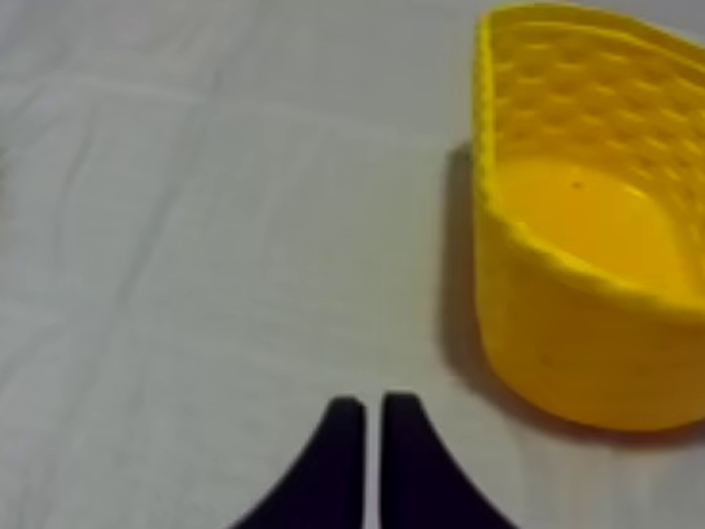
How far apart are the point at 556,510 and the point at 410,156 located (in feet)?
0.739

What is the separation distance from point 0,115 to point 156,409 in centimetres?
22.7

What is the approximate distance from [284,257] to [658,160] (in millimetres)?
234

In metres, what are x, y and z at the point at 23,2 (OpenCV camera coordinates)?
(-0.251, -0.195, 0.499)

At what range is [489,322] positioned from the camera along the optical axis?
0.306 m

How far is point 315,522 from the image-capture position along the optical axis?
7.8 cm

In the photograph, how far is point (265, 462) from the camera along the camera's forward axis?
28.4 cm

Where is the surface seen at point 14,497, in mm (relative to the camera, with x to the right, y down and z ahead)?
(-130, 88, 253)

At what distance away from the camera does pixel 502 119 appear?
1.352 ft

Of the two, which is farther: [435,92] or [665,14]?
[665,14]

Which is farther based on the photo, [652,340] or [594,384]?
[594,384]

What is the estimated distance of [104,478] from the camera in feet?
0.877

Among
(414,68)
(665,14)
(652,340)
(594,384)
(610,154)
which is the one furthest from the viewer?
(665,14)

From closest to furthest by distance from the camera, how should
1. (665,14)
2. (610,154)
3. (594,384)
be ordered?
(594,384), (610,154), (665,14)

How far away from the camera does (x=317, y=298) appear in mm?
347

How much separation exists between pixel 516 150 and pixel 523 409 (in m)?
0.171

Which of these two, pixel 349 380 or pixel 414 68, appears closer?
pixel 349 380

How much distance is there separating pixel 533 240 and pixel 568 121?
7.92 inches

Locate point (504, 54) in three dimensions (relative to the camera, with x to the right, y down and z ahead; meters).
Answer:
(0.080, -0.112, 0.380)

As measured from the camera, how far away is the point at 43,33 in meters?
0.471

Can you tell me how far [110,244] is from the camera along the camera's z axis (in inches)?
13.78

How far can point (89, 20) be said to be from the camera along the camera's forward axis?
1.605 ft

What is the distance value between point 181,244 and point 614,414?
21.5cm
